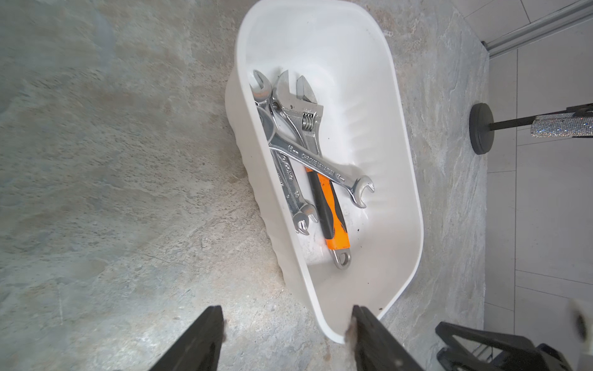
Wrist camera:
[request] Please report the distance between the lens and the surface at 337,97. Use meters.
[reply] Roughly 0.234 meters from the viewpoint.
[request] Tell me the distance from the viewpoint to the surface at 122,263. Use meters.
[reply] Roughly 0.133 meters.
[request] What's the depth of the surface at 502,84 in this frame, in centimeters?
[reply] It's about 57.0 centimeters away.
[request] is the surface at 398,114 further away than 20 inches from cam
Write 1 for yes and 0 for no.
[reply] 0
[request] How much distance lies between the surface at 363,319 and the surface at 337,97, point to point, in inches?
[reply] About 8.1 inches.
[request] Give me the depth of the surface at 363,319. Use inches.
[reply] Maybe 3.2 inches.
